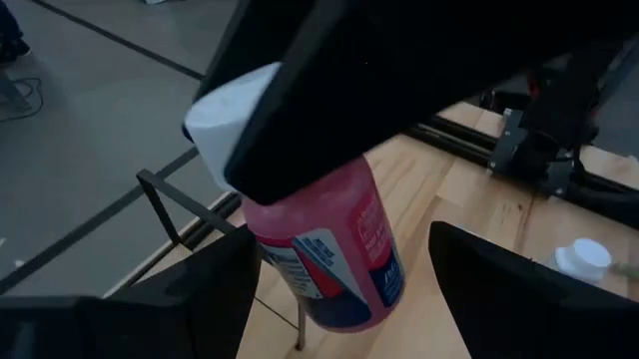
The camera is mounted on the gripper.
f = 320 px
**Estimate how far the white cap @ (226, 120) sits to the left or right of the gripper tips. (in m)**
left by 0.029 m

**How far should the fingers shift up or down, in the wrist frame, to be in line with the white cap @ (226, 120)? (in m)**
up by 0.045 m

